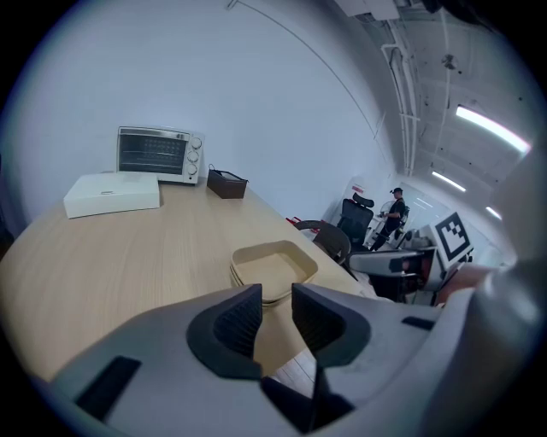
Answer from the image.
The depth of pixel (x=329, y=200) is 186 cm.
The estimated depth of pixel (x=202, y=177) from the camera is 81 cm.
Pixel (x=285, y=171) has a depth from the camera of 118 cm.
Of pixel (x=347, y=184) and pixel (x=242, y=186), the one sitting further away is pixel (x=347, y=184).
From the viewpoint of this photo, pixel (x=243, y=332) is 7 cm away.
The camera's distance to pixel (x=259, y=159) comes out to 98 cm.
The 3D distance between pixel (x=347, y=184) and pixel (x=202, y=177) comes to 209 cm.
